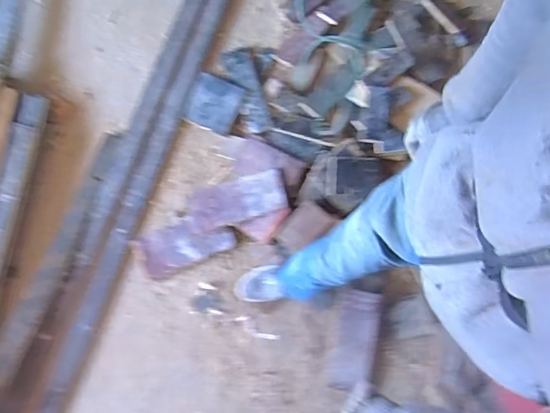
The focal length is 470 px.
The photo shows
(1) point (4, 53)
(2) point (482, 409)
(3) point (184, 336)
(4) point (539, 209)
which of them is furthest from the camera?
(1) point (4, 53)

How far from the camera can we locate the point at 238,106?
160.4cm

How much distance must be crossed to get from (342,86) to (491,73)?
997mm

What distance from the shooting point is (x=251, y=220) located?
1506 mm

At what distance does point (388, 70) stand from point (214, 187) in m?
0.687

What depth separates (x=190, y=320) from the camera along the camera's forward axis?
1.517m

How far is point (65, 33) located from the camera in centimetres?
171.4

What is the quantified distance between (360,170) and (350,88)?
27.9 cm

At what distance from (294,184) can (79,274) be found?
0.753 m

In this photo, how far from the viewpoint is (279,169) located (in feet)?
5.021

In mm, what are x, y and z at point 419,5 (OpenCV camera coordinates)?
(499, -694, 1633)

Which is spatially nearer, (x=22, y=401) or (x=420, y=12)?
(x=22, y=401)

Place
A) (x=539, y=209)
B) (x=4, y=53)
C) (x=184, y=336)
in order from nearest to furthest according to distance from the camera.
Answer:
(x=539, y=209), (x=184, y=336), (x=4, y=53)

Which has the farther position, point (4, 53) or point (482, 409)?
point (4, 53)

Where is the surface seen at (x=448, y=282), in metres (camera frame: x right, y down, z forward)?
(0.209, 0.092, 0.569)

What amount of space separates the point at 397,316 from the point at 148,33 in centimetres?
130.9

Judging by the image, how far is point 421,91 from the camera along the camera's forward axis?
151.2 centimetres

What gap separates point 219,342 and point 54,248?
60.6 cm

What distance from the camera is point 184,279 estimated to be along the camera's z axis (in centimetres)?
153.5

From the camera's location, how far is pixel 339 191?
1.509 metres

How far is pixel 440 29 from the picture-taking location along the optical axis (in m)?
1.591

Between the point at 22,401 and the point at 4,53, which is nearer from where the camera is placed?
the point at 22,401

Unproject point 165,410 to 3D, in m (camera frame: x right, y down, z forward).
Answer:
(-0.340, 0.634, 1.469)
